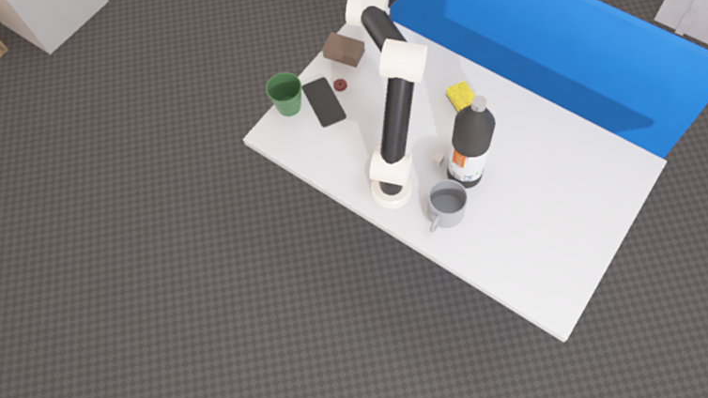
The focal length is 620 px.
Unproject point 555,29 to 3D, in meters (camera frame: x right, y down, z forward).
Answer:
(0.533, -0.449, 1.619)

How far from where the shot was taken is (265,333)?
2.333 m

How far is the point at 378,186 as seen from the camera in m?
1.487

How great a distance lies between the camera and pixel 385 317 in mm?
2328

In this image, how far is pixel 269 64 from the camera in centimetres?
287.7

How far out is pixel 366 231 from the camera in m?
2.485

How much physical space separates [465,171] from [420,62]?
0.331m

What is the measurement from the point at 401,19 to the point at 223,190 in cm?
108.0

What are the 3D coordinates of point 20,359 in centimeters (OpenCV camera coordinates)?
(-125.2, 60.4, 235.3)

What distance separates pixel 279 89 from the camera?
5.324ft

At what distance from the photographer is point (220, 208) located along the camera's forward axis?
2571 millimetres

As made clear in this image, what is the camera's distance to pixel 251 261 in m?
2.462

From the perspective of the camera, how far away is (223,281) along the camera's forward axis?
95.83 inches

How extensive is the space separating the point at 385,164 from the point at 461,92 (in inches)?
14.55

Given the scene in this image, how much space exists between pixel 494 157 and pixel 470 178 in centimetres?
12.3

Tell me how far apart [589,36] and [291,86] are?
0.778m

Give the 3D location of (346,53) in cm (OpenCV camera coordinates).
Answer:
(-1.9, -38.9, 165.8)

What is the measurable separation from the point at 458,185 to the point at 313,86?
498mm
